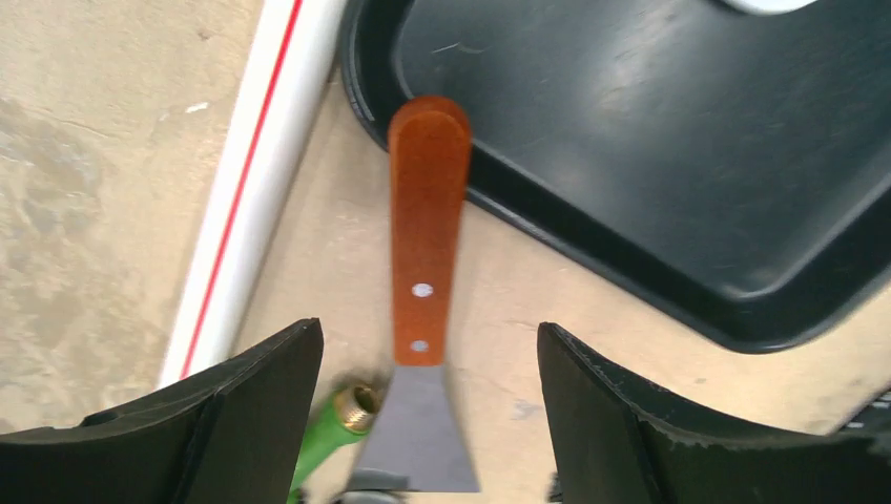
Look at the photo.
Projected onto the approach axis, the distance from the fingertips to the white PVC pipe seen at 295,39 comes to 2.5in.
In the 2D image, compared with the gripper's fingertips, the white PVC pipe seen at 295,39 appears higher.
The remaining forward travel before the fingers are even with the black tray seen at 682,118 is 3.2in.
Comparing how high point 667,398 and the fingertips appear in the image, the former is lower.
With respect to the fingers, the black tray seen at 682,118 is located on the right.
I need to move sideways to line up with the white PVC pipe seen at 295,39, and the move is 1.6in left.
